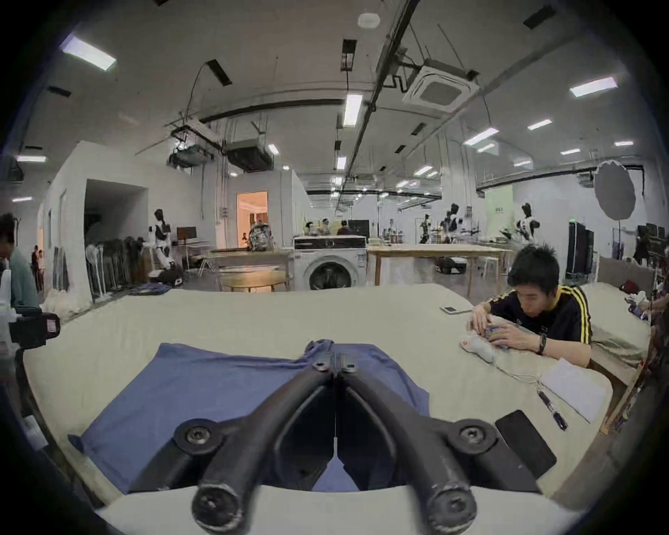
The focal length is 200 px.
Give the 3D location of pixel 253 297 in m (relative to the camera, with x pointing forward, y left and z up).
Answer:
(0.989, 0.431, -0.158)

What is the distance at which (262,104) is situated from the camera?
10.244 ft

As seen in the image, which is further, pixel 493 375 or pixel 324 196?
pixel 324 196

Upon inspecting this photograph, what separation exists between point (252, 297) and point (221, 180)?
20.652 ft

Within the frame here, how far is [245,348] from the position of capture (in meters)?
0.517

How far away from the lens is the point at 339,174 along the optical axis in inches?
281.11

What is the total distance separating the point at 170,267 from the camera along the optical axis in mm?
2976

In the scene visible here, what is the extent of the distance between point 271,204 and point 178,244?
3.206m

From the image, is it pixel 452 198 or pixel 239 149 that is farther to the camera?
pixel 452 198

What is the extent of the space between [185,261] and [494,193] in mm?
8354

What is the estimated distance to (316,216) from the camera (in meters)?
7.592

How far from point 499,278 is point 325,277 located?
2073 mm

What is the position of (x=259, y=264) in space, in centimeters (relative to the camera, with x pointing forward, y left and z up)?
(169.3, 67.4, 2.9)

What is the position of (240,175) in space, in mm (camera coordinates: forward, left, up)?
(5849, 3206, 3187)

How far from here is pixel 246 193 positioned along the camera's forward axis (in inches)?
237.11

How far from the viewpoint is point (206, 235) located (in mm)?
5338

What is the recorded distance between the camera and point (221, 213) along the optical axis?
5651mm

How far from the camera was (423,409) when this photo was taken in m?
0.287

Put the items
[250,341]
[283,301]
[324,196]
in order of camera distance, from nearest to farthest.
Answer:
[250,341]
[283,301]
[324,196]

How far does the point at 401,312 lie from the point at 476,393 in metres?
0.482

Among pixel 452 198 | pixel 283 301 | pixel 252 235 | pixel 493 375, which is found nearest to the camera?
pixel 493 375

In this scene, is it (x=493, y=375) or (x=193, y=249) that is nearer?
(x=493, y=375)

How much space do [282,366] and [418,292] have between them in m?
0.826
